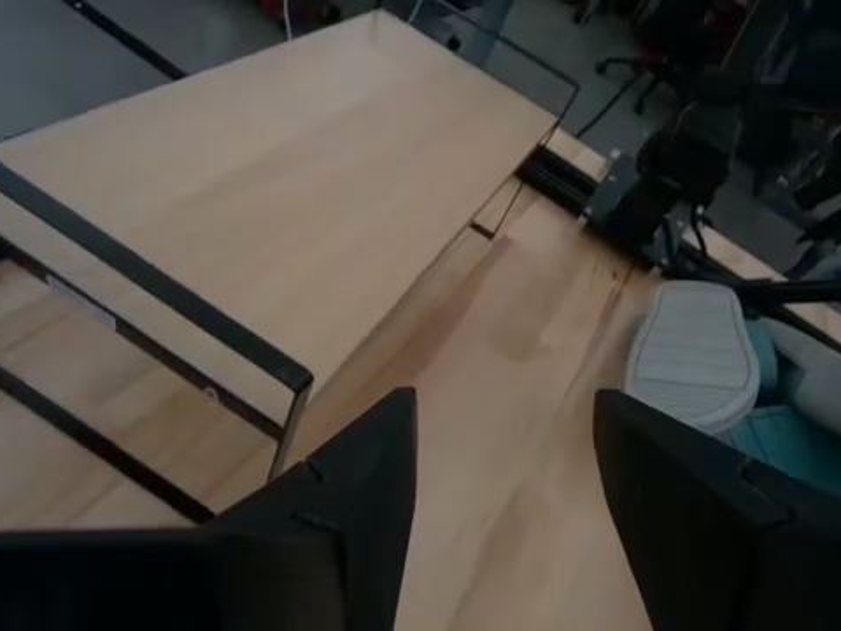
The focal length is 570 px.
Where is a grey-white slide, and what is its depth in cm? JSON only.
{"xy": [691, 375], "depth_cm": 45.7}
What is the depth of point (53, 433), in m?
0.340
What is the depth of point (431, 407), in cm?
45.5
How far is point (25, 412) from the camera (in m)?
0.342
